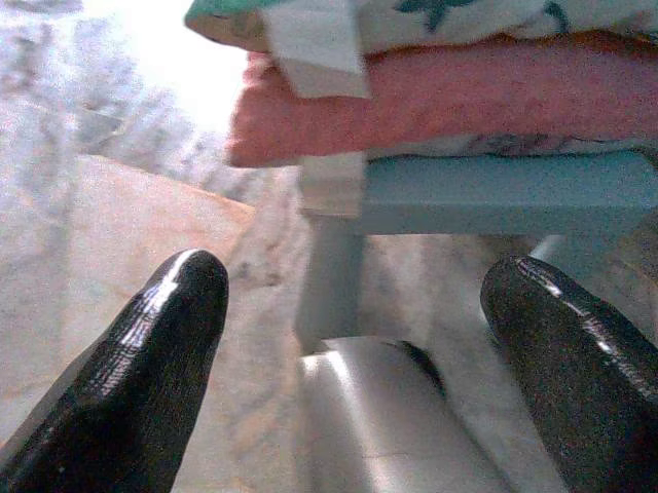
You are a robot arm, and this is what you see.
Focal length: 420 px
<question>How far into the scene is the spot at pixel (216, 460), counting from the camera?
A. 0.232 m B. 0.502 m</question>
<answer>B.</answer>
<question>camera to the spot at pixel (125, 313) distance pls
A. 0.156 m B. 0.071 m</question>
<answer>B.</answer>
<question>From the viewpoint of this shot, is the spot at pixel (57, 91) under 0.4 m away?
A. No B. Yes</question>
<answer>A.</answer>
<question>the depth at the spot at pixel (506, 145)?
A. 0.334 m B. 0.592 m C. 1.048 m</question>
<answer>A.</answer>
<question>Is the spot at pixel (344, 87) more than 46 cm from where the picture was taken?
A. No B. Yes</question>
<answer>A.</answer>
